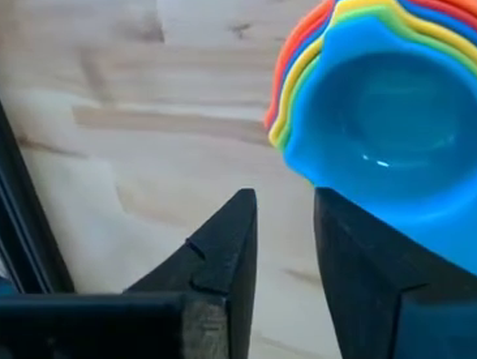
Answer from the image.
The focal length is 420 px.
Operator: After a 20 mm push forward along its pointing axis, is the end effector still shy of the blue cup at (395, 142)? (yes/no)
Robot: yes
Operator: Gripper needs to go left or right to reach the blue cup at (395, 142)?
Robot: Going by the photo, right.
